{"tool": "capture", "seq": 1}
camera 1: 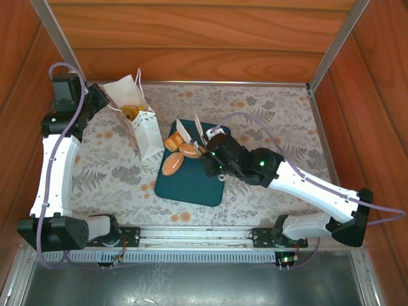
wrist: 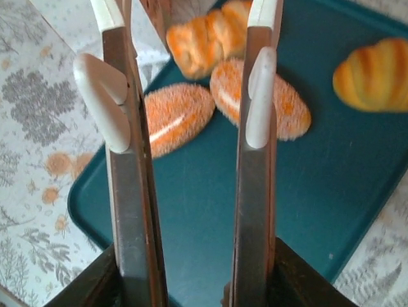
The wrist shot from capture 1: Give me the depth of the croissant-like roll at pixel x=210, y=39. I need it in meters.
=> 0.331 meters
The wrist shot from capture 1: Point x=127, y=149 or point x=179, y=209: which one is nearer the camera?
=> Point x=127, y=149
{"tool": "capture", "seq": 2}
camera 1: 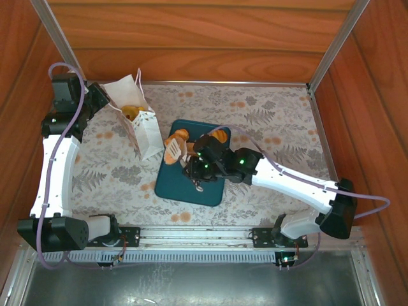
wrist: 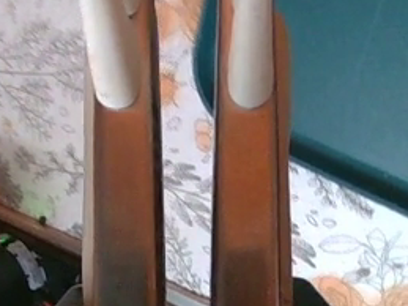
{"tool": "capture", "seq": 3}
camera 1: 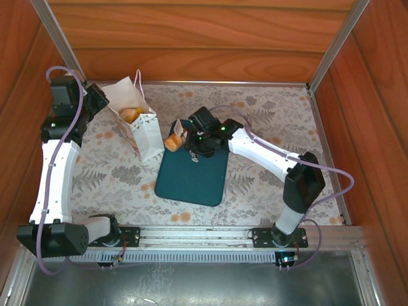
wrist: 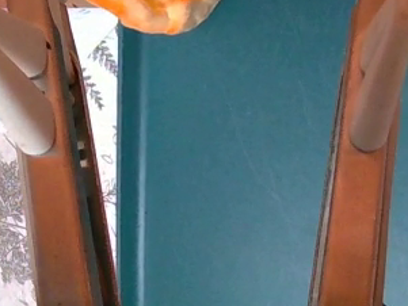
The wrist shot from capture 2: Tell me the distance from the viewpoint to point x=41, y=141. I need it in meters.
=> 0.407 meters
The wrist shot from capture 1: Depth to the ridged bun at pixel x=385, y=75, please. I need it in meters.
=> 0.293 meters
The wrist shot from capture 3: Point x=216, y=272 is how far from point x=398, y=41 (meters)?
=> 0.202 meters
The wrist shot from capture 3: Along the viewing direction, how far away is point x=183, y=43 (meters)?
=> 0.241 meters
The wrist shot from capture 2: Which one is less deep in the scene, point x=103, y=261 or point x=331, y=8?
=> Point x=103, y=261
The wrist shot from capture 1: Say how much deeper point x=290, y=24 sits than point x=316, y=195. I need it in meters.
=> 0.054 meters
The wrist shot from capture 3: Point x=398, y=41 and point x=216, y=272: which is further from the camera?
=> Point x=216, y=272
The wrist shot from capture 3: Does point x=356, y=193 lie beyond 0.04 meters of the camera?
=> Yes
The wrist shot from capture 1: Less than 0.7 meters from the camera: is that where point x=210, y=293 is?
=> Yes
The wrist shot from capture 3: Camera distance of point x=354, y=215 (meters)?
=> 0.075 meters
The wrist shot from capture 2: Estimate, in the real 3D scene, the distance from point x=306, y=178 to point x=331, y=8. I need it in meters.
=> 0.082 meters
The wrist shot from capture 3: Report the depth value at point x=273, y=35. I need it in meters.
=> 0.220 meters
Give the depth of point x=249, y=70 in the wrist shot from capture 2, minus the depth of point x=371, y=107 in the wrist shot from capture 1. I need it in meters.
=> -0.237 meters
